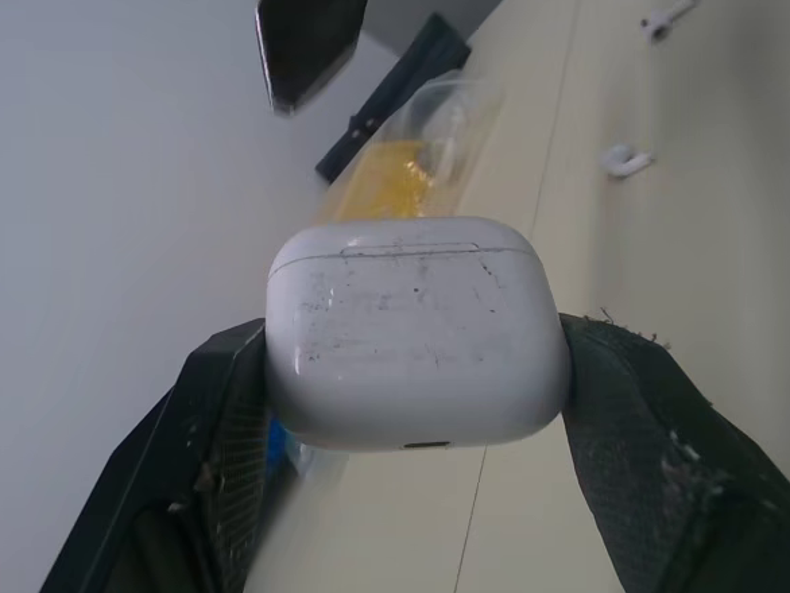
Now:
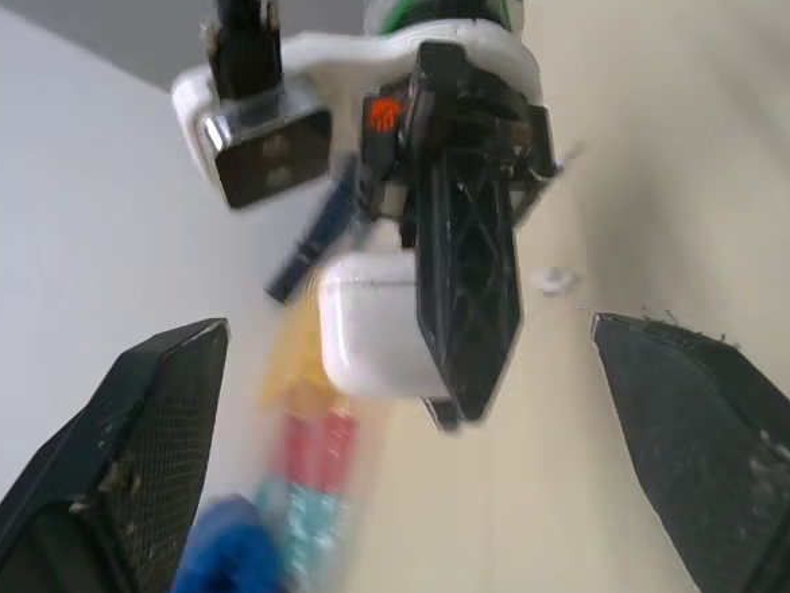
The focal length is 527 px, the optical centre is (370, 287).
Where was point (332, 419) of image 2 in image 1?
hidden
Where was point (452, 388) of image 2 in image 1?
moved
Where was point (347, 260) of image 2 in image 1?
moved
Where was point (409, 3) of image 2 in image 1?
out of view
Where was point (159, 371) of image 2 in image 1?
on the gripper
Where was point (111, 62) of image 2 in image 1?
out of view
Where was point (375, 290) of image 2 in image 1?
moved
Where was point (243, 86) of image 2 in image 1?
out of view
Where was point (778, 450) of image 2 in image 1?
on the gripper
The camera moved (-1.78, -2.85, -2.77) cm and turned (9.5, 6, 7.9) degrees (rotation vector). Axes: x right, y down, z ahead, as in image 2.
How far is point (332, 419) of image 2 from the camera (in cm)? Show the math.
Match in image 1: hidden, so can't triangulate
Depth by eye ≈ 56.7 cm
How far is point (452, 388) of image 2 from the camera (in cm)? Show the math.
Match in image 1: it moved, so can't triangulate
Depth by eye ≈ 12.1 cm
